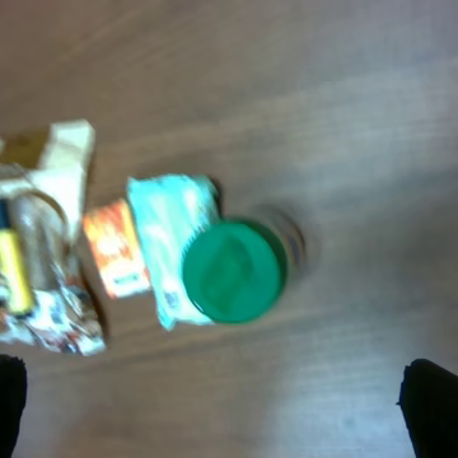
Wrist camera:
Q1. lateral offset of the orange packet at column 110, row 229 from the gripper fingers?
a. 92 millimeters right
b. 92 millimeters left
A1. b

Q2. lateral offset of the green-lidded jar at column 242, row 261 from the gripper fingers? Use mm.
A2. 15 millimeters right

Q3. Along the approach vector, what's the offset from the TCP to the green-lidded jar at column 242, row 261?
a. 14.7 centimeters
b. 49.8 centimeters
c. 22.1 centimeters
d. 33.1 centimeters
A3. a

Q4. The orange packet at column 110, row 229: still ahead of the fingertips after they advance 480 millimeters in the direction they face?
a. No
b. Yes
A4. a

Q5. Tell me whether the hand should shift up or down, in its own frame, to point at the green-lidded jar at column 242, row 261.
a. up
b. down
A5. b

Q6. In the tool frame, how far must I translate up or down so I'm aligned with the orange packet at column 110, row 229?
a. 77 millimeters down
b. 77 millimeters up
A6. a

